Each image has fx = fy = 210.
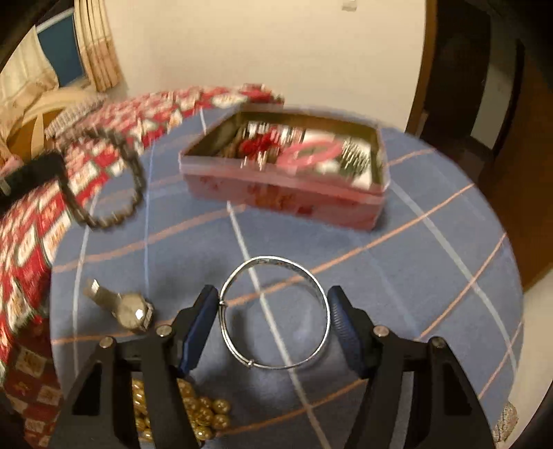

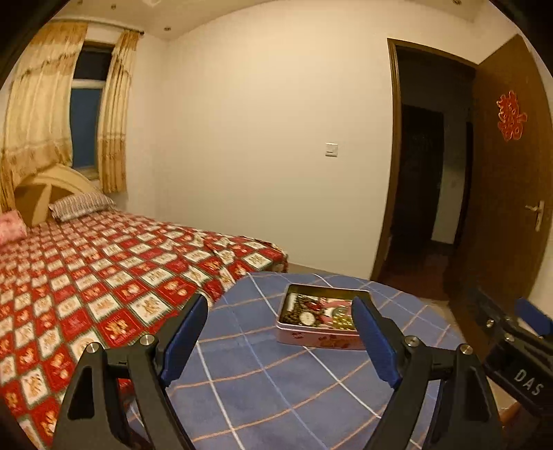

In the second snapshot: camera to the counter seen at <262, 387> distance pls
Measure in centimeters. Approximately 26.4 centimeters.
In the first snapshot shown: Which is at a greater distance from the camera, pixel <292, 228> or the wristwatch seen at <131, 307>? Pixel <292, 228> is the more distant one.
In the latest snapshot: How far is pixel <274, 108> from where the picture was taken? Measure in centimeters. It's roughly 143.1 centimeters from the lens.
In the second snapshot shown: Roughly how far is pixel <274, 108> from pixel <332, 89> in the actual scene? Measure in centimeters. I'd say 47.4 centimeters.
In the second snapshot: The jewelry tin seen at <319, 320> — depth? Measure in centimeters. Approximately 41.5 centimeters.
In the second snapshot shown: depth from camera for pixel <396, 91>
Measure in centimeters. The depth is 106.8 centimeters.
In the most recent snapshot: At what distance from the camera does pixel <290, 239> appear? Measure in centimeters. I'd estimate 169.7 centimeters.
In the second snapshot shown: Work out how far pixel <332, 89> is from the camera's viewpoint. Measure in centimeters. 124.0 centimeters from the camera.
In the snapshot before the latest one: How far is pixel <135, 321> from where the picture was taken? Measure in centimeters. 12.4 centimeters or so.
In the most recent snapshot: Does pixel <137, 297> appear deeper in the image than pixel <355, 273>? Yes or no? No
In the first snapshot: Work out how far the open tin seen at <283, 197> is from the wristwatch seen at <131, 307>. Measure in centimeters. About 15.3 centimeters apart.
